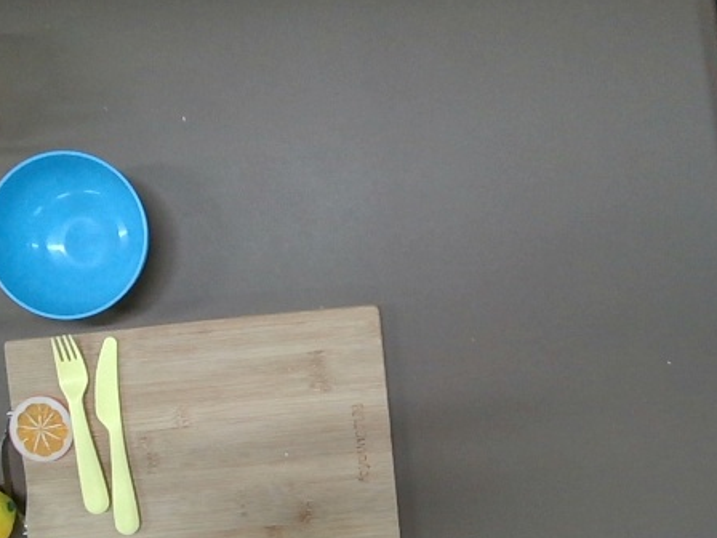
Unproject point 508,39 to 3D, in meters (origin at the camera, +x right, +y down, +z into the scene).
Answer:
(0.128, -0.197, 0.565)

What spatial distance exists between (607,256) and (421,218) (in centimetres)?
16.6

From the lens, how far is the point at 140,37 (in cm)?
54.5

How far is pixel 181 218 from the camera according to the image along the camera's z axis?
540mm

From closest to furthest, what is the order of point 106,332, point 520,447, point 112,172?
point 112,172
point 106,332
point 520,447

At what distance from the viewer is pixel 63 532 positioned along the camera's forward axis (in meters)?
0.51

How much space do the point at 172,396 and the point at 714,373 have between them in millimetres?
476

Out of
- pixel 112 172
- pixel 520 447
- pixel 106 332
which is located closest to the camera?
pixel 112 172

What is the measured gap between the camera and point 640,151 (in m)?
0.57

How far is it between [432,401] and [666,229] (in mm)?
253

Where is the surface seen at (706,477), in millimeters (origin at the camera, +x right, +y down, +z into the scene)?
(308, 186, 560)

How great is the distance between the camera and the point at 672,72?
1.881 feet

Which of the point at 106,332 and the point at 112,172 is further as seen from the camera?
the point at 106,332

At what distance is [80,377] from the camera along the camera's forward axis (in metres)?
0.51

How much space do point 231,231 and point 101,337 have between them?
145mm

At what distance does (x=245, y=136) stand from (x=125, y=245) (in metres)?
0.14

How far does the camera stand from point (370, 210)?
0.55 metres

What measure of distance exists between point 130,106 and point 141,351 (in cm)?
21.5

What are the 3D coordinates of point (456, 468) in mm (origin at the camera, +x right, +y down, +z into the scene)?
(87, 177, 546)

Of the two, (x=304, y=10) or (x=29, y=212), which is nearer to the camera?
(x=29, y=212)

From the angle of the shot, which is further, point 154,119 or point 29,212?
point 154,119

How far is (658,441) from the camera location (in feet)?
1.83

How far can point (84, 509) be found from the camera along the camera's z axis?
510mm
